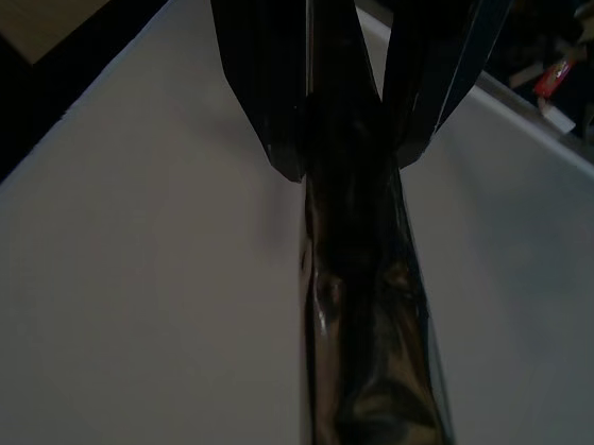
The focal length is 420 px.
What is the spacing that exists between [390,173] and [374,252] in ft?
0.053

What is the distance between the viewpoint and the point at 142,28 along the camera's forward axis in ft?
1.484

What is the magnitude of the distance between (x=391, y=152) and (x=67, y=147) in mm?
357

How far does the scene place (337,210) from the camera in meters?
0.072

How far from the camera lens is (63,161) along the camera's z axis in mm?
352

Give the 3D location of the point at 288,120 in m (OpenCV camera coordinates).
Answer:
(-0.002, -0.020, 0.080)

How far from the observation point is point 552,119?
0.711m

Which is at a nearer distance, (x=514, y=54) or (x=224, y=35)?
(x=224, y=35)

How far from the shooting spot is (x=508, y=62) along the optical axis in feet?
2.154

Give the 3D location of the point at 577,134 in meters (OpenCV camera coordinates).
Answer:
(0.503, -0.158, 0.738)

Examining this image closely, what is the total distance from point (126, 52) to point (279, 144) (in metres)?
0.413

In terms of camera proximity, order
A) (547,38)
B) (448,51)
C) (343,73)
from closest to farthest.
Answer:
1. (448,51)
2. (343,73)
3. (547,38)

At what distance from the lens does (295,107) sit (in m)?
0.078

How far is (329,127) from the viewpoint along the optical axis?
81 millimetres

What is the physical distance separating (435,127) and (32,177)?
1.145ft

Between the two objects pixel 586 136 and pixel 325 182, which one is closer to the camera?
pixel 325 182

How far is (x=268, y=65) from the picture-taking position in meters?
0.069

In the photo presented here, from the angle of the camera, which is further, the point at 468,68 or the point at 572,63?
the point at 572,63

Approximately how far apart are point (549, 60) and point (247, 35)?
71.8cm

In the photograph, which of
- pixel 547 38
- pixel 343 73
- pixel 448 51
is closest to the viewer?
pixel 448 51

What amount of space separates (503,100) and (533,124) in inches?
2.63

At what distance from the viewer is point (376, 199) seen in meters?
0.072

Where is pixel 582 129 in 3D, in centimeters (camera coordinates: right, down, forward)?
(50.6, -16.6, 72.8)
